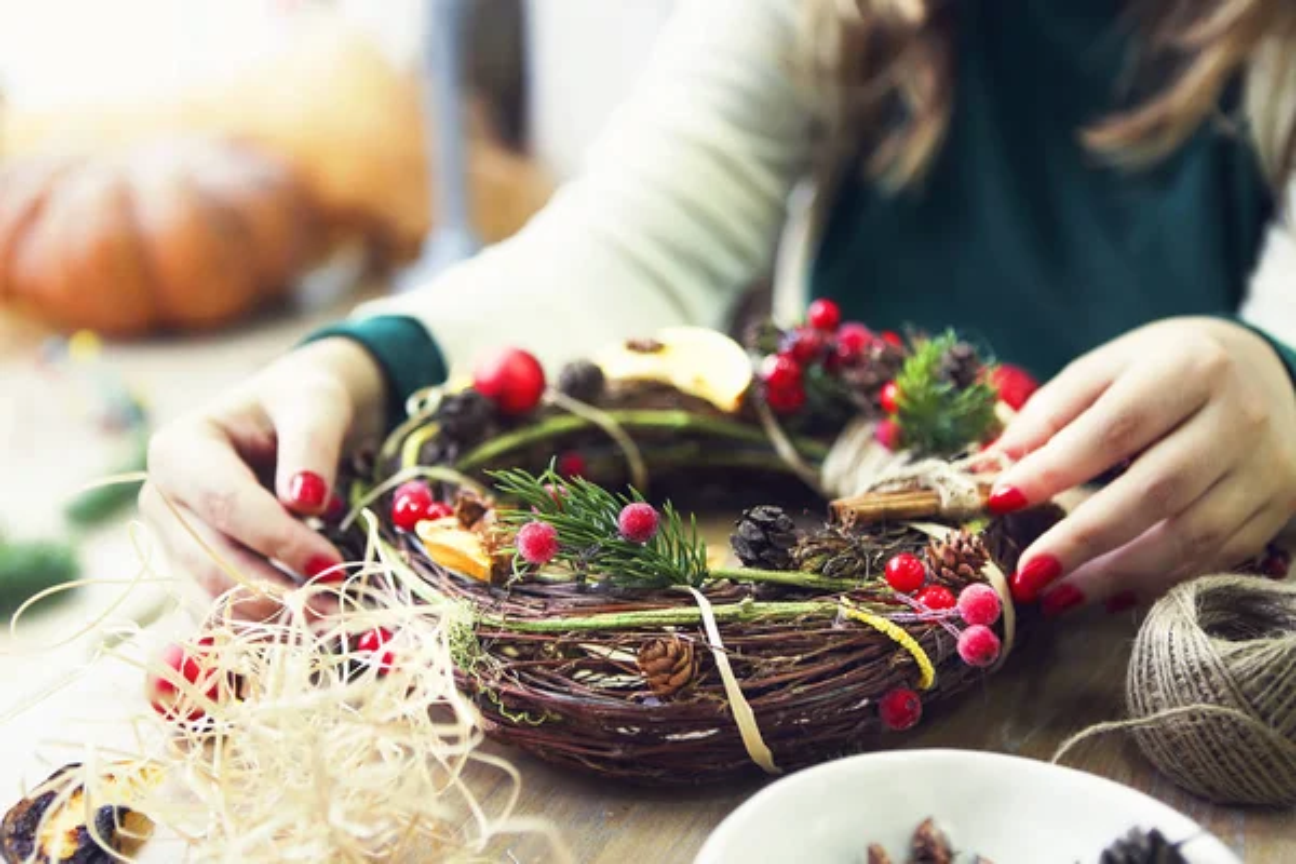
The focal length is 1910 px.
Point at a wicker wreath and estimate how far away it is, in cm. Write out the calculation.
Pixel: (681, 605)
Edge pixels: (344, 547), (1057, 515)
Size in the image = √((1057 − 344)² + (547 − 515)²) = 714 px
Actual size ≈ 28.6 cm
Depth = focal length × actual size / size in the image = 1910 × 28.6 / 714 = 76.5 cm
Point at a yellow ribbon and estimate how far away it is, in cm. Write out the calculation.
Pixel: (897, 640)
Edge pixels: (843, 599), (934, 675)
Size in the image = √((934 − 843)² + (675 − 599)²) = 119 px
Actual size ≈ 4.6 cm
Depth = focal length × actual size / size in the image = 1910 × 4.6 / 119 = 73.8 cm
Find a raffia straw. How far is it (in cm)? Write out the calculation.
Pixel: (735, 690)
Edge pixels: (690, 586), (767, 772)
Size in the image = √((767 − 690)² + (772 − 586)²) = 201 px
Actual size ≈ 7.7 cm
Depth = focal length × actual size / size in the image = 1910 × 7.7 / 201 = 73.2 cm
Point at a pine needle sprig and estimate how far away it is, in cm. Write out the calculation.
Pixel: (601, 532)
Edge pixels: (491, 478), (705, 575)
Size in the image = √((705 − 491)² + (575 − 478)²) = 235 px
Actual size ≈ 9.3 cm
Depth = focal length × actual size / size in the image = 1910 × 9.3 / 235 = 75.6 cm
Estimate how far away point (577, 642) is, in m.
0.731
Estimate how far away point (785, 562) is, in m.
0.751
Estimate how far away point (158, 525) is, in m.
0.850
